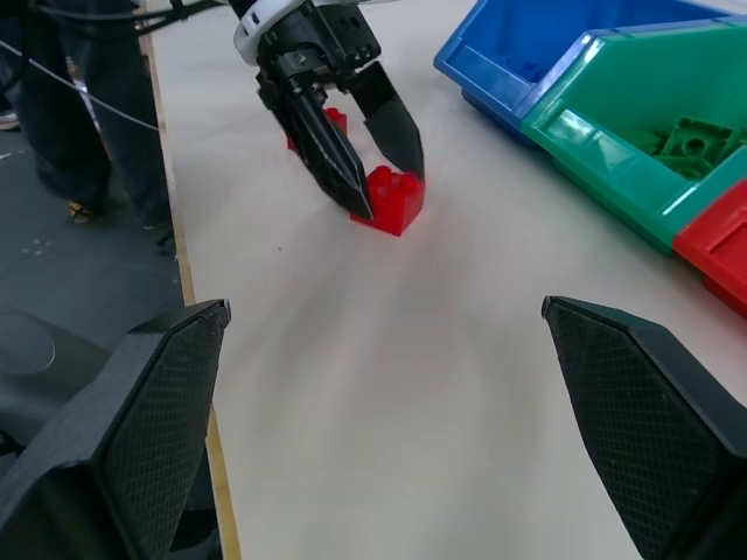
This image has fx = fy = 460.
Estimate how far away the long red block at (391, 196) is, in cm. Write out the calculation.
True size ≈ 3.2 cm
Opposite edges: (380, 230), (400, 174)
Apparent size = sqrt((400 - 380)^2 + (230 - 174)^2) = 59 px
Distance = focal length * true size / apparent size = 460 * 3.2 / 59 = 24.9 cm
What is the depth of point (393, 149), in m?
0.280
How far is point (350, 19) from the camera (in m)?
0.246
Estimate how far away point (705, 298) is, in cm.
21.5
